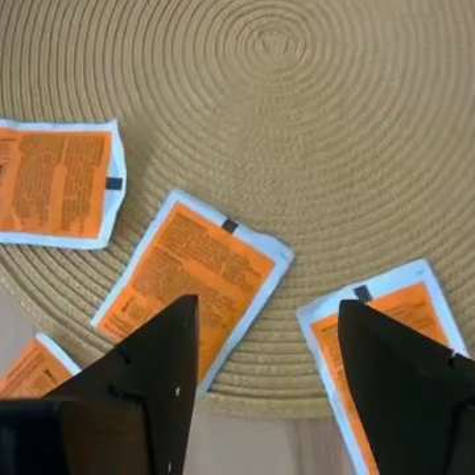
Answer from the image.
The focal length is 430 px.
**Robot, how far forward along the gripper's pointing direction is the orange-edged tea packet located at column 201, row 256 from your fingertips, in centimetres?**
9.3cm

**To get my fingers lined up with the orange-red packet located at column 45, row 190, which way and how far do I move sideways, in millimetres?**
Left by 105mm

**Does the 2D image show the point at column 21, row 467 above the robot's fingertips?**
No

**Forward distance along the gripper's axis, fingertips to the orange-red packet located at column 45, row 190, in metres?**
0.111m

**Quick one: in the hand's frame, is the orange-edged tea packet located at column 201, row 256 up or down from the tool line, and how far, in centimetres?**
Down by 2.1cm

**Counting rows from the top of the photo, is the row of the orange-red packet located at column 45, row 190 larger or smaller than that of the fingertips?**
Smaller

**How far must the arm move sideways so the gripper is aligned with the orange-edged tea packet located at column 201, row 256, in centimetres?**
Left by 2.7cm

